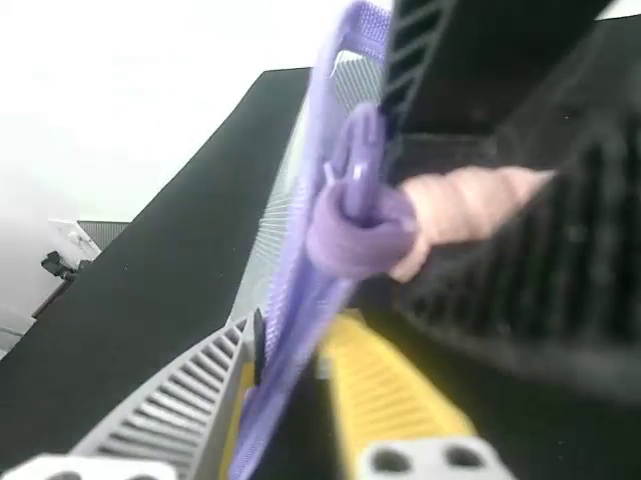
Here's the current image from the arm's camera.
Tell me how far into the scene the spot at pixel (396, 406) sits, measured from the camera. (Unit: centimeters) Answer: 8.6 centimetres
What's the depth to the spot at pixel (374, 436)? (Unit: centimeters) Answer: 8.0 centimetres
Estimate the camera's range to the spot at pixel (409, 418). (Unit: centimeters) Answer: 8.2 centimetres
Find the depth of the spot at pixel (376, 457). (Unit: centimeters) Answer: 7.2 centimetres
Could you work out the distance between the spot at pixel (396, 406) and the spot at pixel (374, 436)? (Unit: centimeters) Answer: 0.9 centimetres
